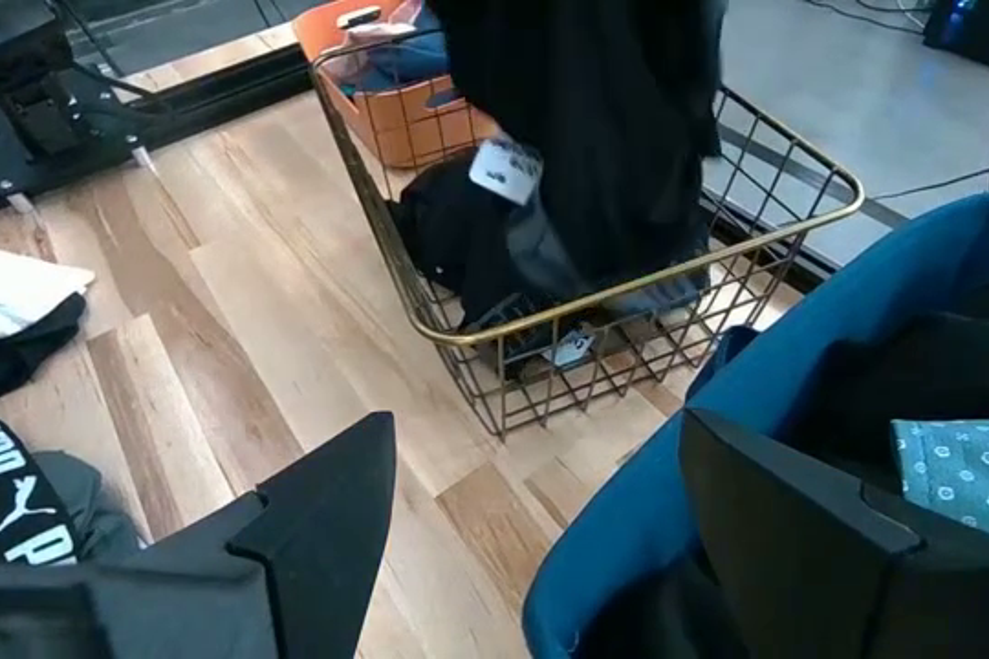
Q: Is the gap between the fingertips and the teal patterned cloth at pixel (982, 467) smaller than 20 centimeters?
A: Yes.
